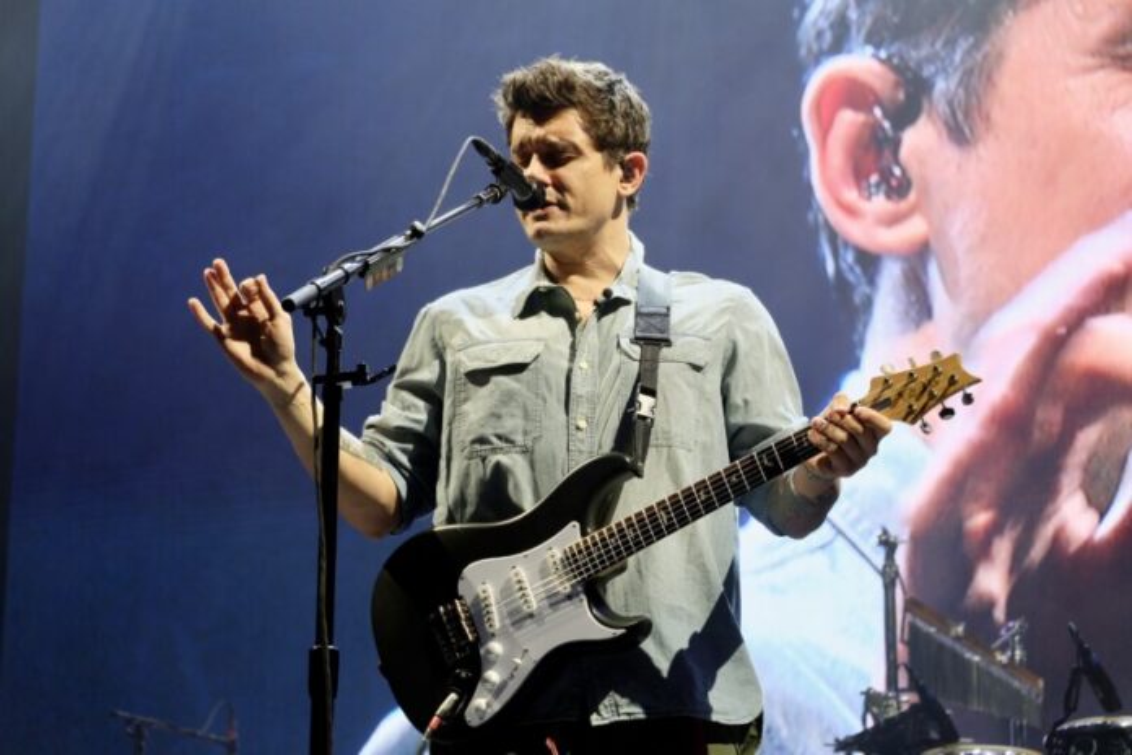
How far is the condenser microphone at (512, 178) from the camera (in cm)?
545.0
